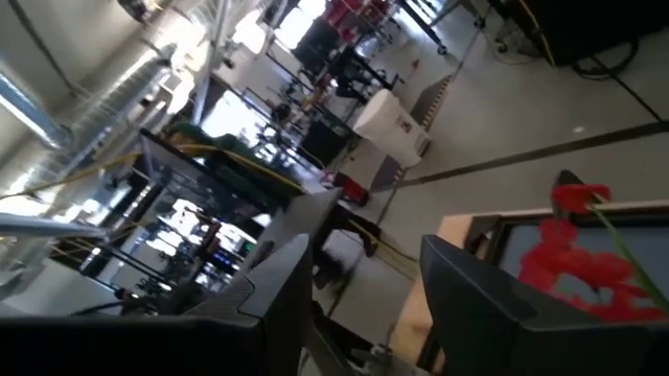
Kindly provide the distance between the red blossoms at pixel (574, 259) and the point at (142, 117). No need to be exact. 501cm
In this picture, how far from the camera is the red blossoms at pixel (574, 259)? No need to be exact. 18cm
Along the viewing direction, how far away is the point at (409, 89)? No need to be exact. 423cm
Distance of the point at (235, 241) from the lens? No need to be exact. 342cm
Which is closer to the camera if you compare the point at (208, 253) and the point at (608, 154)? the point at (608, 154)
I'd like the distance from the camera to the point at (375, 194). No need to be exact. 320cm
